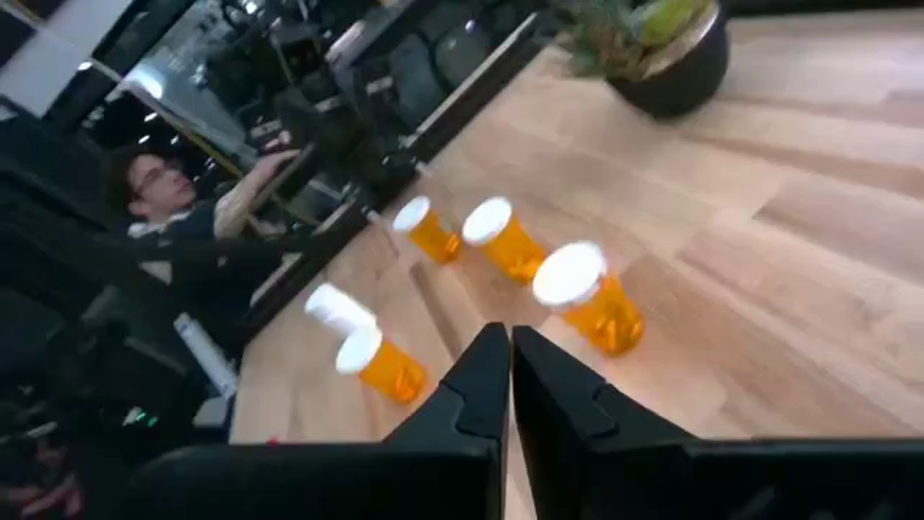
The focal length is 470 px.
Prompt: Looking at the image, is the plant seen at x=617, y=33 situated on the gripper's left or right?
Response: right

Prompt: Find how much the plant seen at x=617, y=33 is above or below the end effector axis, per the wrist camera. Answer in millimetres.
Response: up 94 millimetres

Prompt: After a 160 millimetres push forward along its pointing axis, is the end effector still shy of the plant seen at x=617, y=33?
Response: yes

